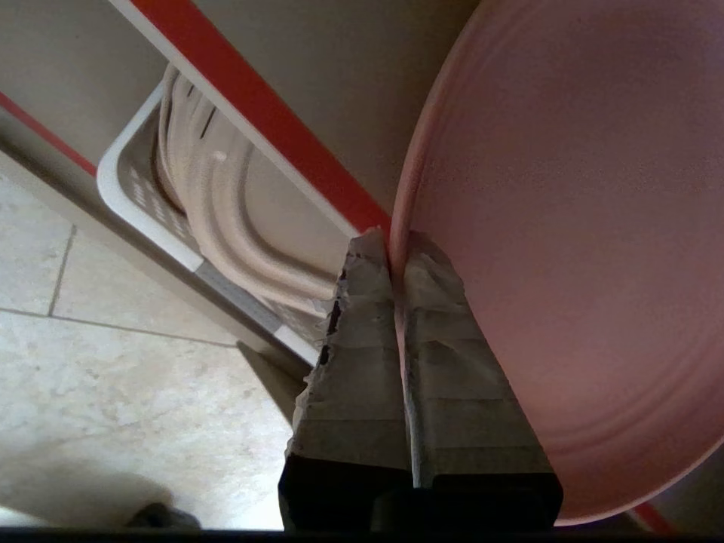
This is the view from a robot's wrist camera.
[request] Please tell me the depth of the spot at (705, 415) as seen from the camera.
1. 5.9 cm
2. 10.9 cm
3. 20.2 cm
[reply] 3. 20.2 cm
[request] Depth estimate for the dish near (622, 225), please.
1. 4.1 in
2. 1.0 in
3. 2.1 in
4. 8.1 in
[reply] 4. 8.1 in
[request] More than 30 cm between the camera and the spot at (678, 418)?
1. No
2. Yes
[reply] 1. No
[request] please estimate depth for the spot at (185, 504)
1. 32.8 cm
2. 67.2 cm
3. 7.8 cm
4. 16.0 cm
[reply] 2. 67.2 cm
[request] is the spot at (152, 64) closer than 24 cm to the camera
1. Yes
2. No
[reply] 2. No
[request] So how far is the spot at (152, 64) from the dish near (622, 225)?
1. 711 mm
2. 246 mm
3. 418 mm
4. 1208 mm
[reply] 3. 418 mm
